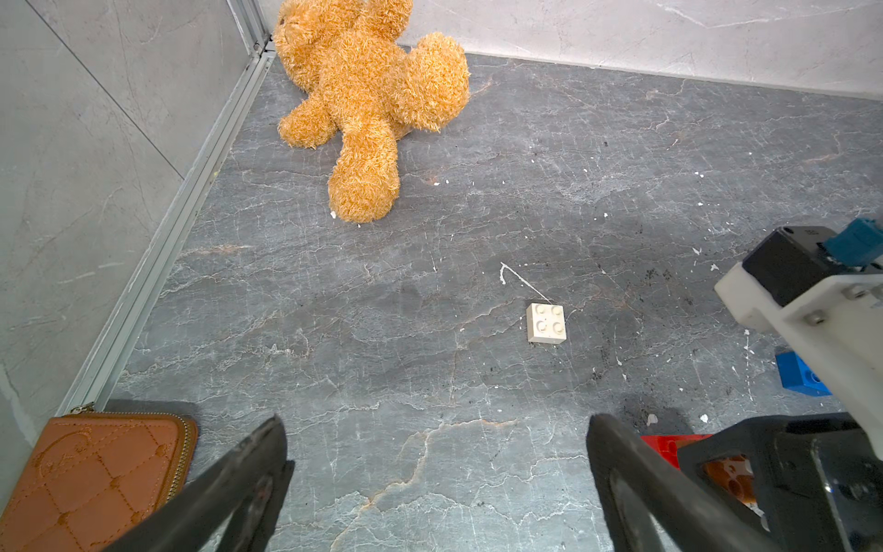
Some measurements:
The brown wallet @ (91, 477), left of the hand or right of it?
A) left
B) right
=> A)
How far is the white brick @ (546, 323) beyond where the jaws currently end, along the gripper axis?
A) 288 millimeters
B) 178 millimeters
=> B)
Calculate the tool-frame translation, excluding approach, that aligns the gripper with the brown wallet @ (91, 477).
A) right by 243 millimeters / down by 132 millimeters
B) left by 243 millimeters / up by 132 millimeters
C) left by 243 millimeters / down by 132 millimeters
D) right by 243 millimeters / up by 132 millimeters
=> C)
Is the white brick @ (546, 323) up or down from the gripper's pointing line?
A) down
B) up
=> A)
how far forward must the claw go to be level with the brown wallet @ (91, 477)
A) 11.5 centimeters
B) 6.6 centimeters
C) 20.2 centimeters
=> B)
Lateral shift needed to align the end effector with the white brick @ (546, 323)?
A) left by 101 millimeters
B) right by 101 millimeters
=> B)
